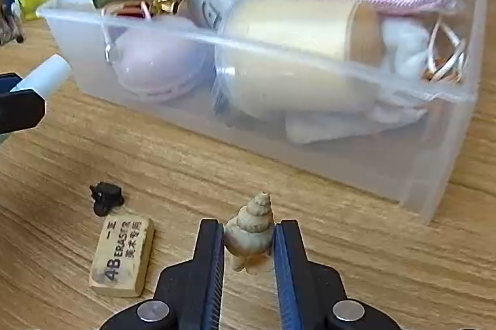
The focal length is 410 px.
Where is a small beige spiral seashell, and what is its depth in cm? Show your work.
Location: (248, 232)
Endpoints: (238, 212), (266, 252)
Span in the image = sqrt((266 - 238)^2 + (252 - 212)^2) = 49 px
Real span: about 1.5 cm
Distance = focal length * real span / span in the image = 410 * 1.5 / 49 = 12.6 cm
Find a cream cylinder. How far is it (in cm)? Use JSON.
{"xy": [263, 85], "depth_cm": 17.6}
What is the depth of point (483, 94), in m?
0.233
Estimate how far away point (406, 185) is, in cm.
17.0
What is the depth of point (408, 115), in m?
0.141
